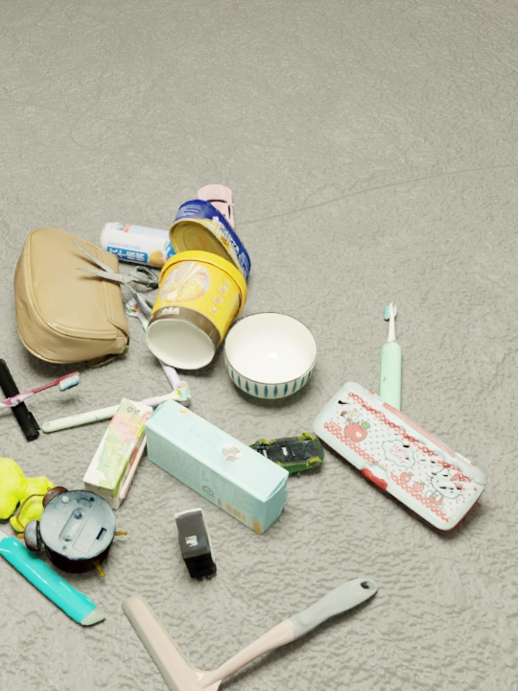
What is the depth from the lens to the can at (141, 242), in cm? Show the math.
Edges: (99, 240), (174, 252)
Actual size parallel to the image plane ≈ 10.8 cm
Apparent size = √((174 - 99)² + (252 - 240)²) = 76 px
Focal length ≈ 880 px
Depth = focal length × actual size / apparent size = 880 × 10.8 / 76 = 125.1 cm
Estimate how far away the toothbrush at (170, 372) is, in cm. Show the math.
Edges: (135, 299), (153, 406)
Actual size parallel to the image plane ≈ 14.4 cm
Apparent size = √((153 - 135)² + (406 - 299)²) = 109 px
Depth = focal length × actual size / apparent size = 880 × 14.4 / 109 = 116.3 cm
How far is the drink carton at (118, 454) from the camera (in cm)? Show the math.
Edges: (140, 402), (99, 495)
Actual size parallel to the image plane ≈ 12.1 cm
Apparent size = √((140 - 99)² + (495 - 402)²) = 102 px
Depth = focal length × actual size / apparent size = 880 × 12.1 / 102 = 104.4 cm
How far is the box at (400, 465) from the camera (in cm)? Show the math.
Edges: (325, 405), (471, 508)
Actual size parallel to the image plane ≈ 20.5 cm
Apparent size = √((471 - 325)² + (508 - 405)²) = 179 px
Depth = focal length × actual size / apparent size = 880 × 20.5 / 179 = 100.8 cm
